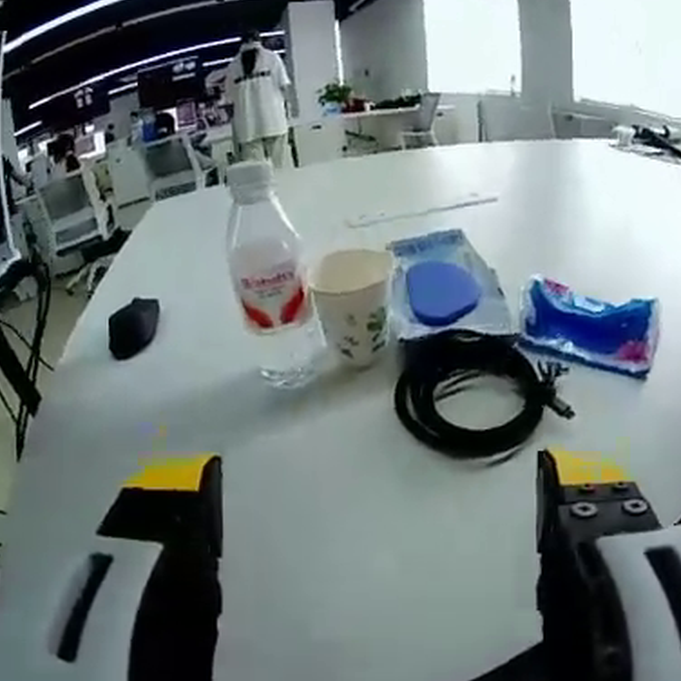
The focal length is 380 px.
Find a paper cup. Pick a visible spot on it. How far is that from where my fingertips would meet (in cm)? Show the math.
Where the fingertips would meet: pixel (372, 435), depth: about 12.4 cm
Paper cup: pixel (343, 308), depth: about 28.1 cm
Ahead = object depth - fingertip depth = 28.1 - 12.4 = 15.7 cm
Right of the fingertips: about -2.5 cm
Down from the fingertips: about -3.6 cm
Straight-line distance = sqrt(ahead^2 + right^2 + down^2) = sqrt(15.7^2 + (-2.5)^2 + (-3.6)^2) = 16.3 cm
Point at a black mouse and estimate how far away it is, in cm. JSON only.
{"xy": [134, 323], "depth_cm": 35.9}
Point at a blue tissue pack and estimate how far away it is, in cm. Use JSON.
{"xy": [569, 326], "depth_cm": 32.2}
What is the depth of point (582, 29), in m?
2.156
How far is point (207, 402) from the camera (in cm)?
29.1
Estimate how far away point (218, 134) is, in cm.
289.1
